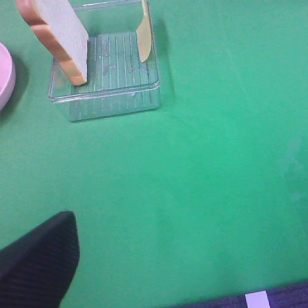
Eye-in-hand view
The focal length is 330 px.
Q1. Can you tell me how I should move the hand, sideways, vertically and forward or back, to get to the bread slice at (63, 37)? Reply in plain English.
A1. Should be 16.0 centimeters to the left, 5.2 centimeters up and 33.9 centimeters forward.

